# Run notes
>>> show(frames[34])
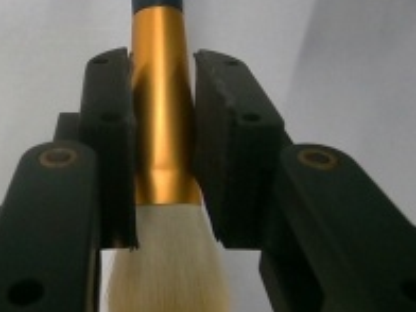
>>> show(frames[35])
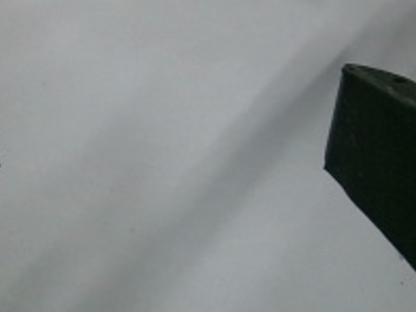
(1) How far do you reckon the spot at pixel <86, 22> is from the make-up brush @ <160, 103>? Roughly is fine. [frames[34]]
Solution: It's about 0.08m.
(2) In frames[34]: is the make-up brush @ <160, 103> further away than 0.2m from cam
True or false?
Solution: false
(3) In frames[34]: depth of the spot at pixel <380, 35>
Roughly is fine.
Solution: About 0.18m.
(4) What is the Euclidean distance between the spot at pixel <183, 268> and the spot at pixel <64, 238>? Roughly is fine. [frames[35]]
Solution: Looks like 0.04m.
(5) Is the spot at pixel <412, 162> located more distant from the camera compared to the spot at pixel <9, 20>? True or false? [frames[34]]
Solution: true
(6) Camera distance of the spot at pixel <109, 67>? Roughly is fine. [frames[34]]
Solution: That's 0.10m.
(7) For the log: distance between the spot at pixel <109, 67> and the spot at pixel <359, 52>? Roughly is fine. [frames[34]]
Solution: Approximately 0.11m.
